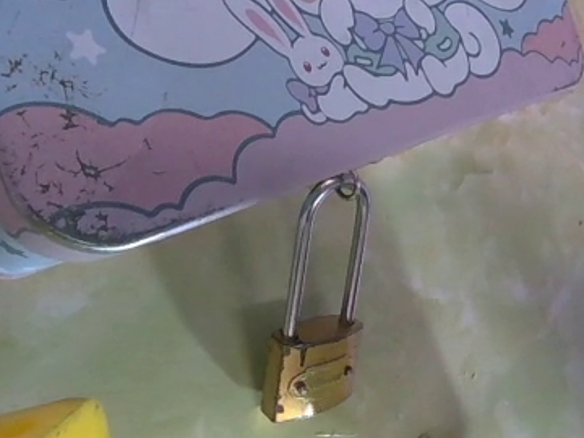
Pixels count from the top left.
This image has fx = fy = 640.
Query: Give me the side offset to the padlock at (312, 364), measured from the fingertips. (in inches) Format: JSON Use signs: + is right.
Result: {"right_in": -0.6}
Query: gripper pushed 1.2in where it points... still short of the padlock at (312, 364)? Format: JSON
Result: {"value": true}
